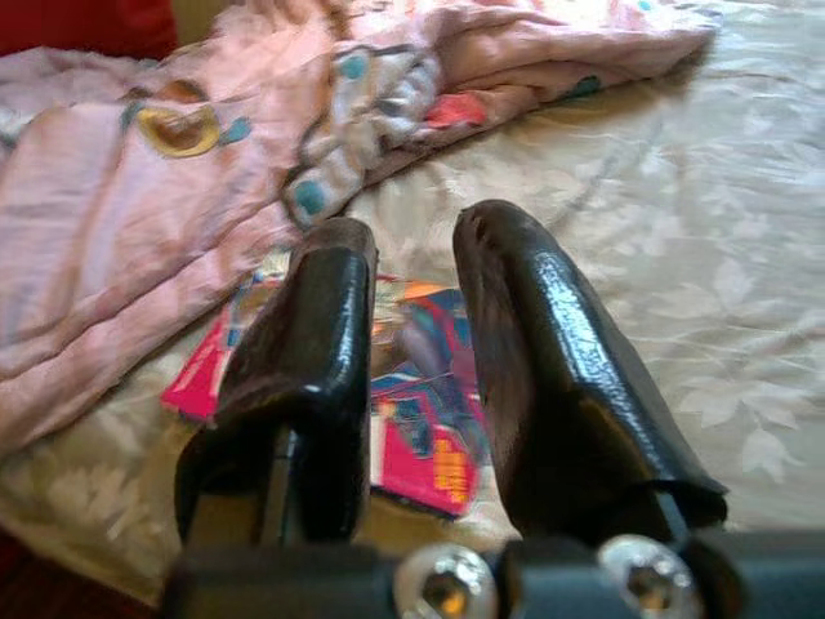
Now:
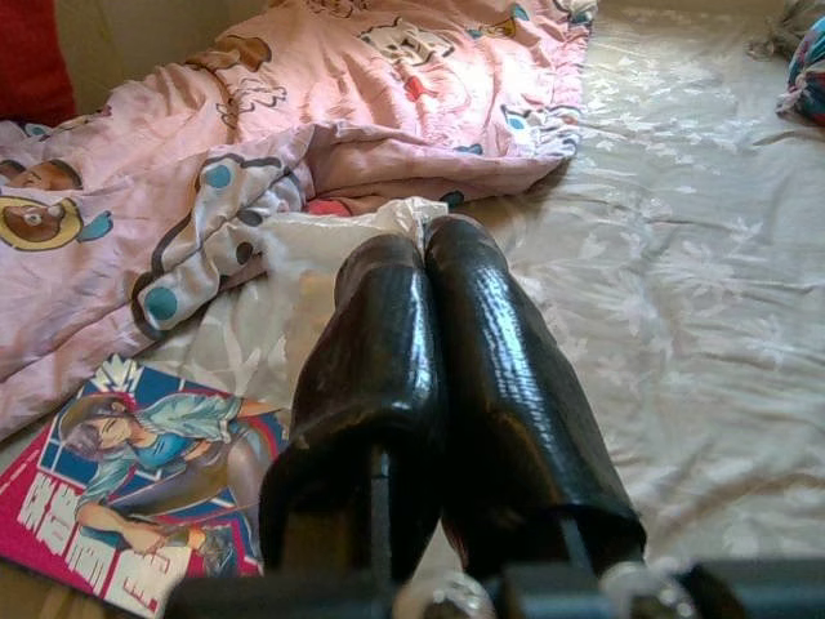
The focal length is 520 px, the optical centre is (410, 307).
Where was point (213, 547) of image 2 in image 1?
[405, 416]
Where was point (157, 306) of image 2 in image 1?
[307, 200]
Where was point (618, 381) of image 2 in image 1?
[813, 254]
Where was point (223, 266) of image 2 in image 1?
[365, 159]
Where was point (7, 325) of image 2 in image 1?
[172, 222]
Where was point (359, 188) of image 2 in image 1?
[490, 78]
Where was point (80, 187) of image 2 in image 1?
[210, 100]
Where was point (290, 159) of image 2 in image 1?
[423, 46]
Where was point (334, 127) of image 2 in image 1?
[463, 10]
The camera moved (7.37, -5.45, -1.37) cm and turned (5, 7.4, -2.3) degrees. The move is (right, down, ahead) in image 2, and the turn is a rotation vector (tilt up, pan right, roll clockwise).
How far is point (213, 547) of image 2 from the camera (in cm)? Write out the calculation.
In image 1: (405, 416)
Lens distortion: small
Corrected for the turn = (405, 416) rotated by (-5, -7.4, 2.3) degrees = (331, 464)
Disparity in x = 331 − 213 = 118 px
Pixels from centre = 331 − 410 = -79 px
Depth = (focal length × move right − pixels from centre × move ahead) / disparity = (520 × 7.37 − (-79) × (-1.37)) / 118 = (3832.4 − 108.23) / 118 = 3724.17 / 118 = 31.6 cm
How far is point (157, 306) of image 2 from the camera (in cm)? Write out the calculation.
In image 1: (307, 200)
Lens distortion: small
Corrected for the turn = (307, 200) rotated by (-5, -7.4, 2.3) degrees = (241, 238)
Disparity in x = 241 − 157 = 84 px
Pixels from centre = 241 − 410 = -169 px
Depth = (focal length × move right − pixels from centre × move ahead) / disparity = (520 × 7.37 − (-169) × (-1.37)) / 84 = (3832.4 − 231.53) / 84 = 3600.87 / 84 = 42.9 cm
